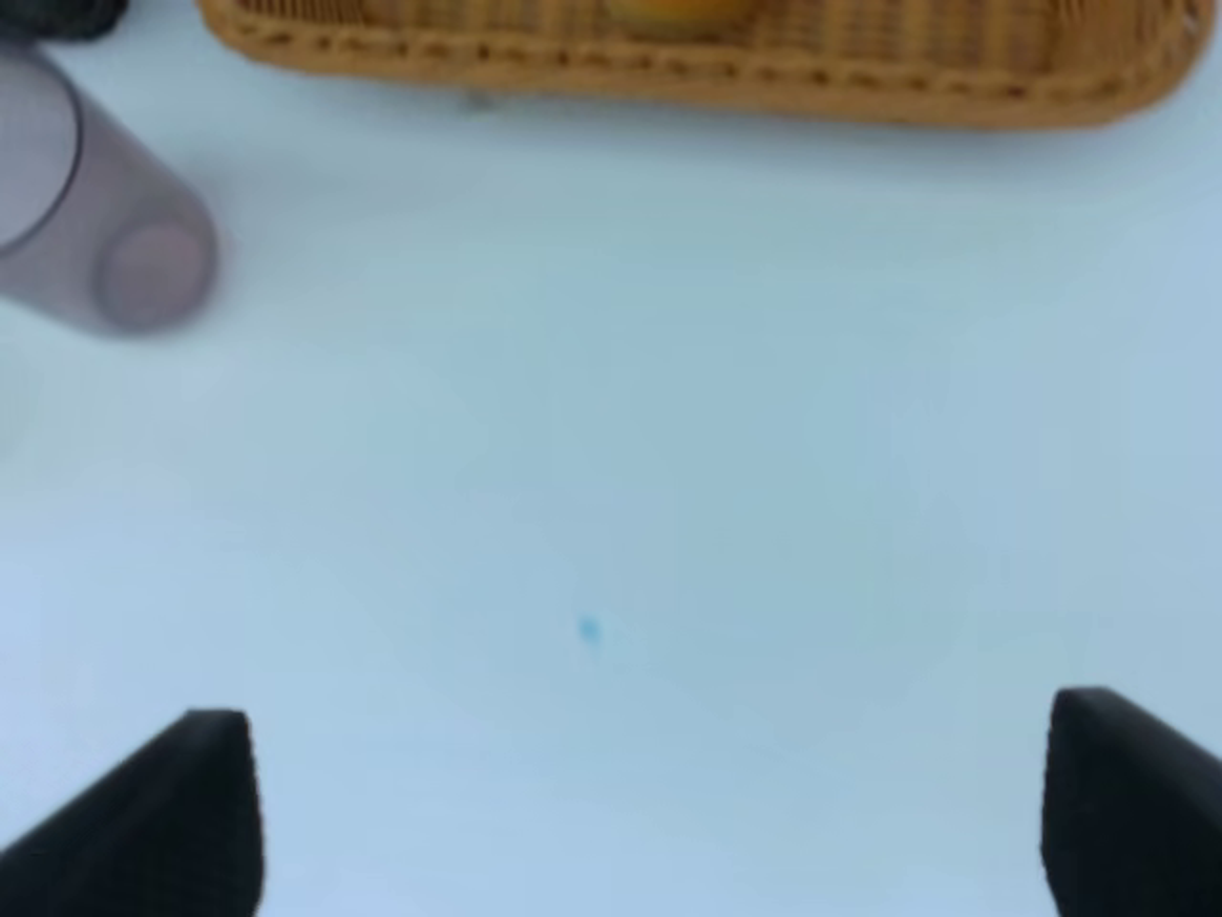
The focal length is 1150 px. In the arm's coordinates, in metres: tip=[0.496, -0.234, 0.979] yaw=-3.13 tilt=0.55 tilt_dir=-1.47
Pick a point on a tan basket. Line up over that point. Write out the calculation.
Tan basket: at (1028, 77)
Spot straight below the gripper: (666, 686)
Gap right in the picture ≈ 0.108 m
Gap up in the picture ≈ 0.176 m
Picture right, in the arm's axes = (cos(yaw), sin(yaw)) = (cos(-3.13), sin(-3.13)) = (-1.000, -0.012)
Picture up, in the arm's axes = (-sin(yaw), cos(yaw)) = (0.012, -1.000)
Move = gap right * picture right + gap up * picture up = 0.108 * (-1.000, -0.012) + 0.176 * (0.012, -1.000) = (-0.106, -0.177) m
Goal = tip + move = (0.496, -0.234) + (-0.106, -0.177) = (0.390, -0.411) m
Length of the move = sqrt((-0.106)^2 + (-0.177)^2) = 0.206 m
Lined up before the move (within 0.02 m)? 0.206 >= 0.02, so no
